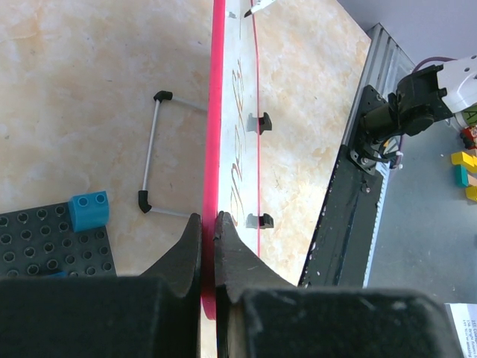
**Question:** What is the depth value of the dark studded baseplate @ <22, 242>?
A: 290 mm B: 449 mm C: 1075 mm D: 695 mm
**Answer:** A

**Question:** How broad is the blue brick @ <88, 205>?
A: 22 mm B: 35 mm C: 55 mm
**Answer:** B

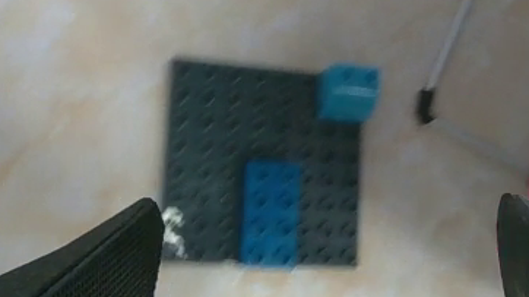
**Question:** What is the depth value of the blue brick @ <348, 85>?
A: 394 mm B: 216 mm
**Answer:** A

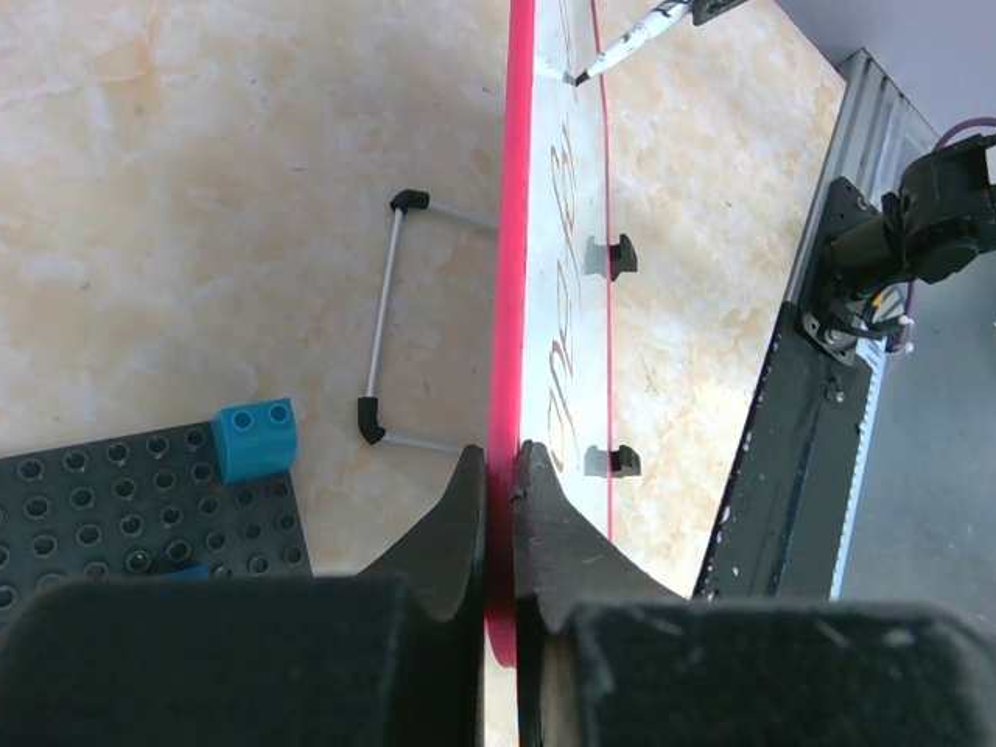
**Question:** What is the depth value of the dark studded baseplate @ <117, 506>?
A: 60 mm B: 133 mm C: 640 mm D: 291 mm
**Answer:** D

